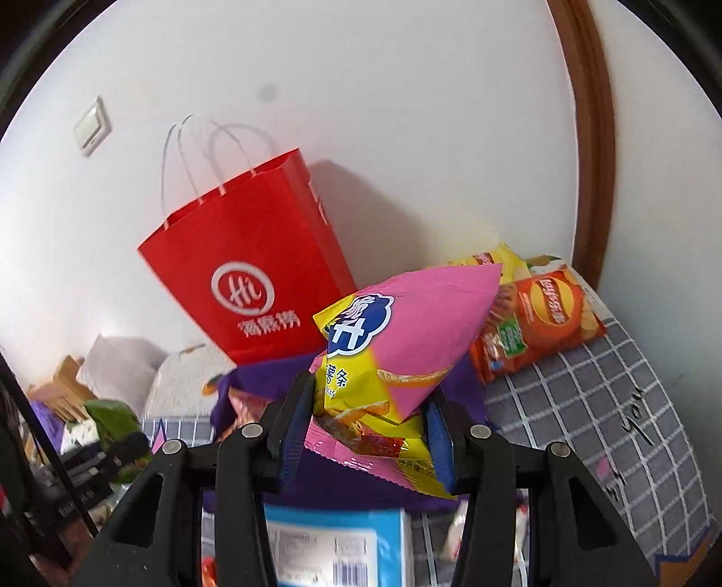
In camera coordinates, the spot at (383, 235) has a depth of 42.6 cm.
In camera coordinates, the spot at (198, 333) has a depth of 51.7 cm.
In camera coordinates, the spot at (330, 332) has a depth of 10.6 cm.
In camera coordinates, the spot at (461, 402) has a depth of 26.5 cm.
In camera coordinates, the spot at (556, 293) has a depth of 28.7 cm.
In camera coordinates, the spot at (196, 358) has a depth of 50.1 cm.
